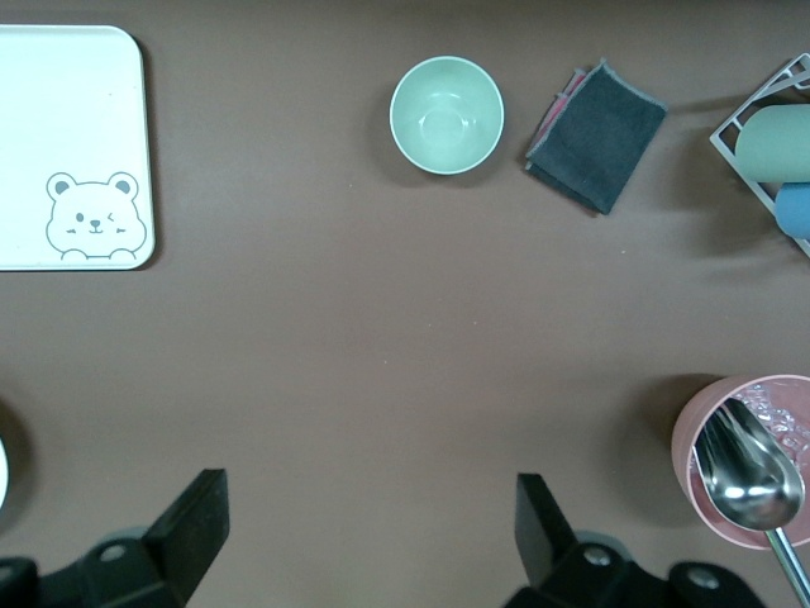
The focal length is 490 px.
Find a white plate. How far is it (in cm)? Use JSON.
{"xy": [74, 142], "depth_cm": 55.7}
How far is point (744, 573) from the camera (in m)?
0.631
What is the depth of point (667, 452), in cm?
61.3
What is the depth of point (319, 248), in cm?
57.9
